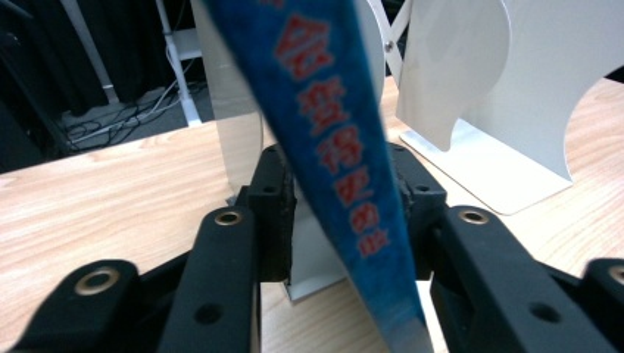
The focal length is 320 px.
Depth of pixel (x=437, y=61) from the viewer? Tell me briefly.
From the lens, pixel (x=437, y=61) is about 10.7 inches away.
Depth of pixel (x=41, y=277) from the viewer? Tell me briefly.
From the lens, pixel (x=41, y=277) is about 8.6 inches away.
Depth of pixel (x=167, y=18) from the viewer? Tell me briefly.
From the lens, pixel (x=167, y=18) is about 64.0 inches away.
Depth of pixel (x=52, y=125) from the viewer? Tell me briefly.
From the lens, pixel (x=52, y=125) is about 50.5 inches away.
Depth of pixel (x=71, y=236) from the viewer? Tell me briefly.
From the lens, pixel (x=71, y=236) is about 9.8 inches away.
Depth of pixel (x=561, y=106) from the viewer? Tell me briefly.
From the lens, pixel (x=561, y=106) is about 10.6 inches away.
